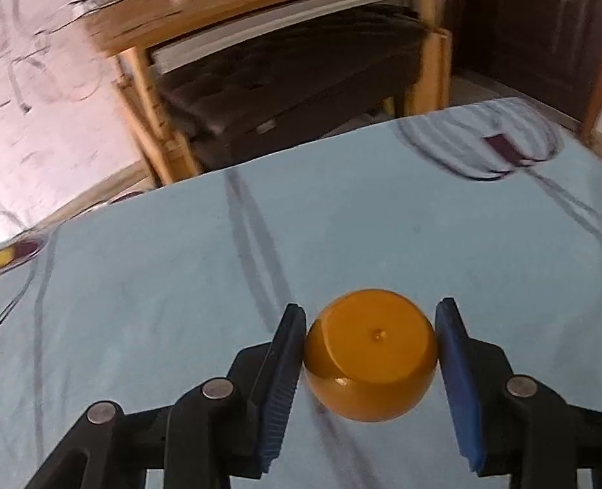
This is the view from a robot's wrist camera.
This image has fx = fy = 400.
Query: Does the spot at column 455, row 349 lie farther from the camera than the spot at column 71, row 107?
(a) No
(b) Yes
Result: (a)
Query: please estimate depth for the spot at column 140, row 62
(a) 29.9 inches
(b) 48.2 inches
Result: (a)
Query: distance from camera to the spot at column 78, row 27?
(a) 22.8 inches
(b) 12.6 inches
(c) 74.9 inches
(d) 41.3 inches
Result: (d)
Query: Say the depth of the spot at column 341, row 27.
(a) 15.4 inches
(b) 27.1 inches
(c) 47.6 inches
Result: (c)
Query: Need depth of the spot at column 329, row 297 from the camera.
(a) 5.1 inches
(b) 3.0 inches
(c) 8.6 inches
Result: (c)
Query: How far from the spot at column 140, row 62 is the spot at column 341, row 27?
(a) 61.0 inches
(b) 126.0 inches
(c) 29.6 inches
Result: (c)
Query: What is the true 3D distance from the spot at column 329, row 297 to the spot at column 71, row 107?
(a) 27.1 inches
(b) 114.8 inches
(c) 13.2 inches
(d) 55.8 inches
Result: (d)
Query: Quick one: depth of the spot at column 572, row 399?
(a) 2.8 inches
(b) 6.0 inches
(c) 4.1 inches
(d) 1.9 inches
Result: (b)
